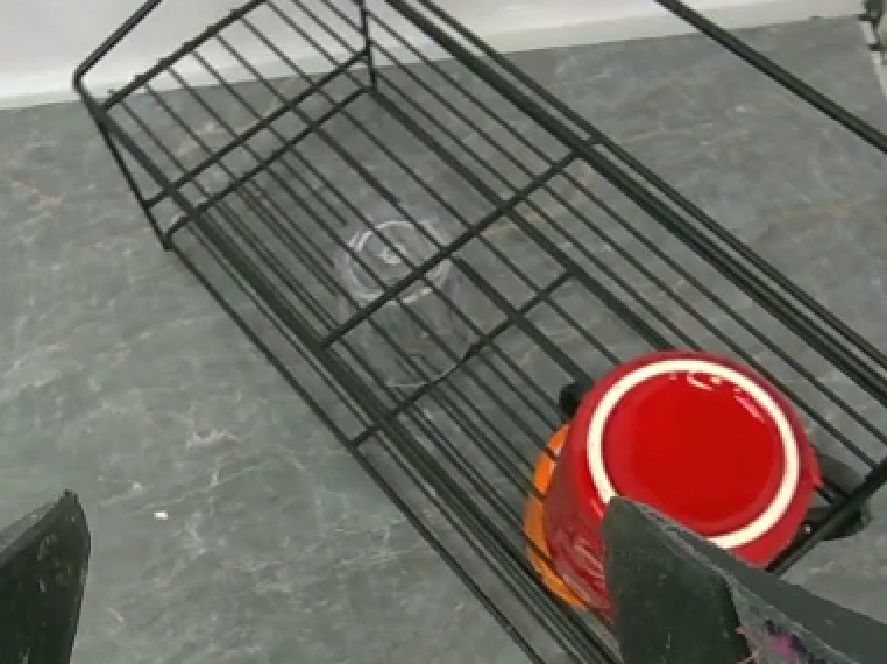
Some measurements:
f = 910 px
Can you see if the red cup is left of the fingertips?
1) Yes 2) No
2
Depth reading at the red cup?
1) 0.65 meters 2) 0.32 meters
2
